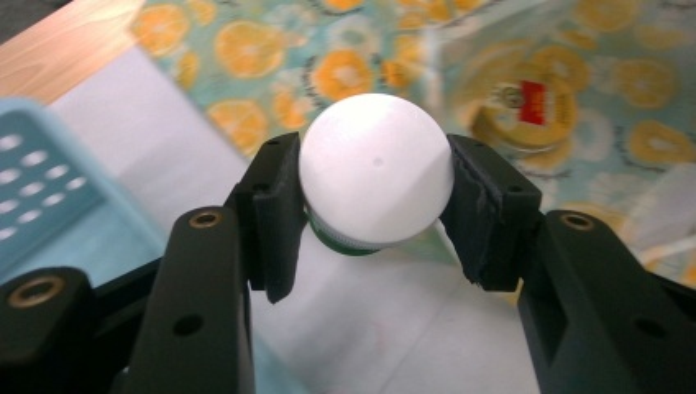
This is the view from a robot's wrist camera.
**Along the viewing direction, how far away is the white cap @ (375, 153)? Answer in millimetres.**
approx. 84 mm

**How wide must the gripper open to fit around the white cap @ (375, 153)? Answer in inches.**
approx. 1.5 in

